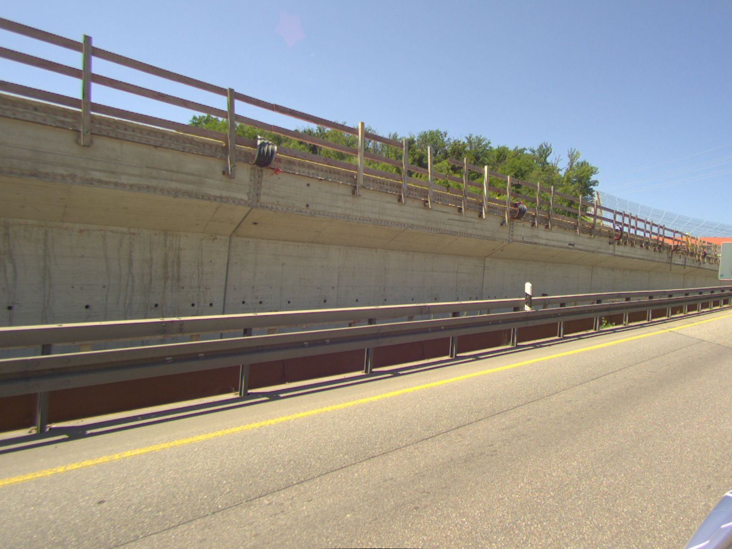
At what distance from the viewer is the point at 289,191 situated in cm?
1015

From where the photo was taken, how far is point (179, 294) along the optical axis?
9.71 meters

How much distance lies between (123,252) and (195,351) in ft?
8.05

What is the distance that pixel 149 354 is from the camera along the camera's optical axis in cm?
936

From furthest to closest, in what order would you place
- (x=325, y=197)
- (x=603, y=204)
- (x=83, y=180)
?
(x=603, y=204)
(x=325, y=197)
(x=83, y=180)

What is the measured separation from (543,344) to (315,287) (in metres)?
5.73

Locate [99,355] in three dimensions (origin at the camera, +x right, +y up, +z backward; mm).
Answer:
(-5079, -1478, -8800)

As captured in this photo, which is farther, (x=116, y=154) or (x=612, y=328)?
(x=612, y=328)

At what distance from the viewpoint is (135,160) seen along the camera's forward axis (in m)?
8.07

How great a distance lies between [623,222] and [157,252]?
22.3 m

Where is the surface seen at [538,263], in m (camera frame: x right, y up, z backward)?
(7.52, 0.47, -19.57)

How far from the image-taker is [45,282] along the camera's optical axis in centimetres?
819

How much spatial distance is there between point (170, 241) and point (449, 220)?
26.0 feet

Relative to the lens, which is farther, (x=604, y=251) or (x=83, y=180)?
(x=604, y=251)

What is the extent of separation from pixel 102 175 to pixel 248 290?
3946 mm

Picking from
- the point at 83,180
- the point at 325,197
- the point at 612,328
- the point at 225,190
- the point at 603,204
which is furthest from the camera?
the point at 603,204

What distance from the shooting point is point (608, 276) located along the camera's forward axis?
2494 cm

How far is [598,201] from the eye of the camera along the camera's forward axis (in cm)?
2067

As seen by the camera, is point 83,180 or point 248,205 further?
point 248,205

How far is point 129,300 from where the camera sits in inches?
357

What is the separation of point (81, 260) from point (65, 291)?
0.61 metres

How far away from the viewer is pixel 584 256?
70.2ft

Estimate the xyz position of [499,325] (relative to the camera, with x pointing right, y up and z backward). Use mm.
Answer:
(2482, -900, -8403)
